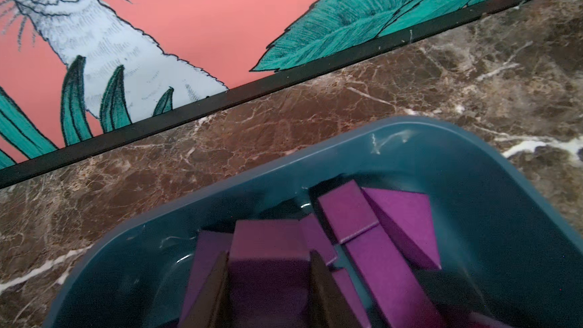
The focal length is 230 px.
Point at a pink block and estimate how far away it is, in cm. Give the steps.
Position in the image: (401, 208)
Edges: (389, 235), (431, 212)
Size in pixels = √((431 − 389)² + (235 − 212)²) = 48 px
Actual size ≈ 2.9 cm
Depth = focal length × actual size / size in pixels = 230 × 2.9 / 48 = 13.9 cm
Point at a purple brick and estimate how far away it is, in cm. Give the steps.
Position in the image: (408, 310)
Edges: (374, 300), (413, 275)
Size in pixels = √((413 − 374)² + (300 − 275)²) = 46 px
Actual size ≈ 2.8 cm
Depth = focal length × actual size / size in pixels = 230 × 2.8 / 46 = 14.0 cm
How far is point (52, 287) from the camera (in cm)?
17.2
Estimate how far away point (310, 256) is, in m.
0.086
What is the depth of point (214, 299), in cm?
6.8
